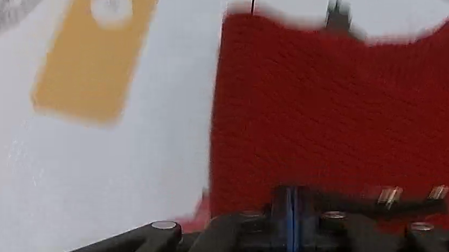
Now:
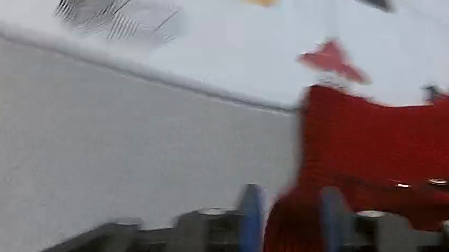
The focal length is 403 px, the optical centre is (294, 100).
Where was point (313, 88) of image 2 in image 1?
out of view
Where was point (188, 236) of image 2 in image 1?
on the gripper
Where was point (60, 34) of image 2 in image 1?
out of view
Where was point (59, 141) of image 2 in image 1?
out of view
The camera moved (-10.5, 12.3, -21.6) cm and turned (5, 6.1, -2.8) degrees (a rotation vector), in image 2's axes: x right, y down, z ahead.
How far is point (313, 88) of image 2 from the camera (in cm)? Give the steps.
Same point in image 1: out of view, so can't triangulate
Estimated depth ≈ 35.4 cm
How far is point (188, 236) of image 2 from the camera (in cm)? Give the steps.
Same point in image 1: it moves with the camera, so can't triangulate
Estimated depth ≈ 8.9 cm
